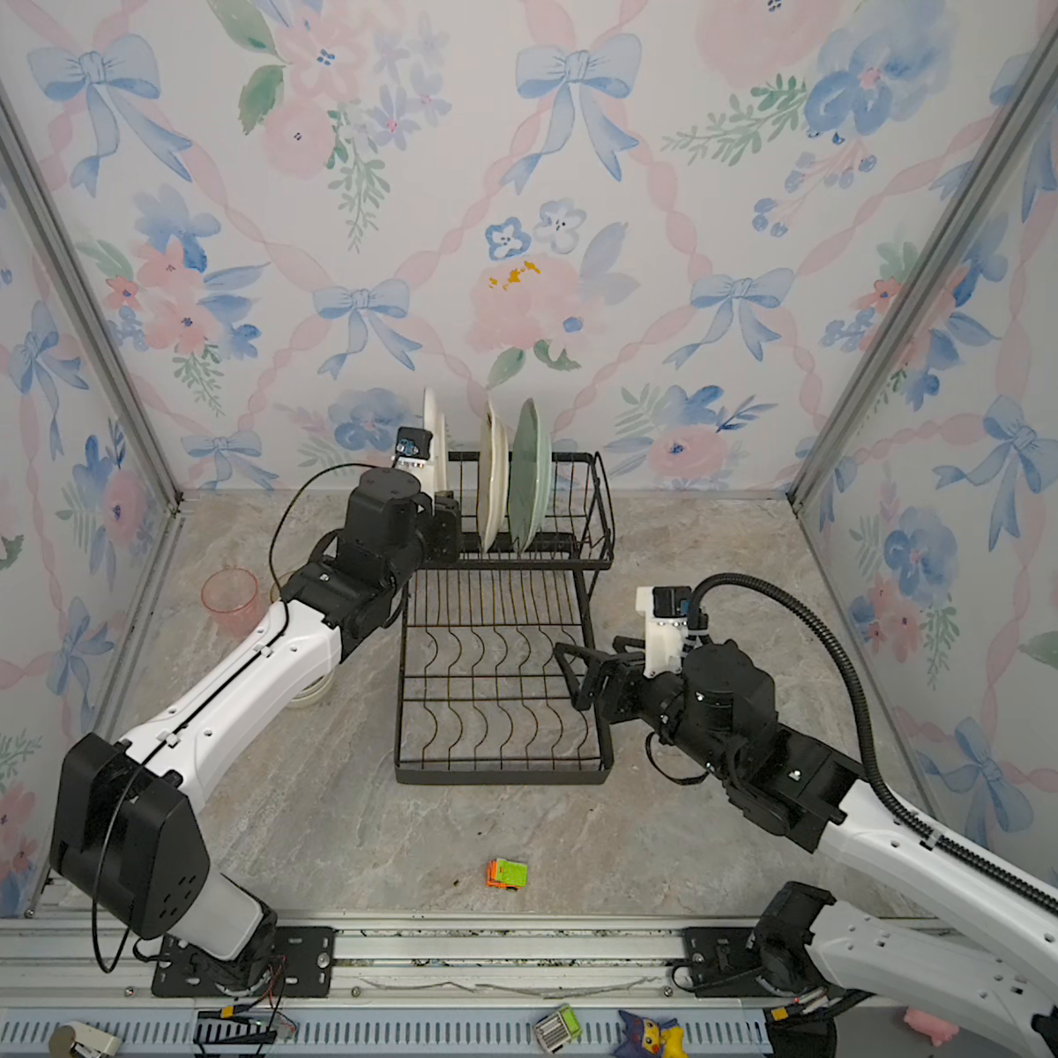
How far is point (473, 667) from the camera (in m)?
0.975
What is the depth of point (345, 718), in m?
0.946
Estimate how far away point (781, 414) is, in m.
1.139
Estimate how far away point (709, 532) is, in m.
1.185
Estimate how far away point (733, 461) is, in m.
1.221
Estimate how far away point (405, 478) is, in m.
0.611
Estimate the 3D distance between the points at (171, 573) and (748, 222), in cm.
103.6
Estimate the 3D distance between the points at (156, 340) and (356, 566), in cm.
65.2
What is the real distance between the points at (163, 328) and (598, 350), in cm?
67.3
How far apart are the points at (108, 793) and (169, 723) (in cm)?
5.6
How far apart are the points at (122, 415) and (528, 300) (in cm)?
67.7
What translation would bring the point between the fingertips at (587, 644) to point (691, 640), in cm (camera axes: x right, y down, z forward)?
7.6, -1.7, -11.4
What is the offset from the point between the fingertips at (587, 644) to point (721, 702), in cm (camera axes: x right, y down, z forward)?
6.8, 2.3, -20.5
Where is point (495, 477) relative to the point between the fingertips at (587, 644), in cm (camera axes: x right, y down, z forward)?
-10.6, -19.0, -0.2
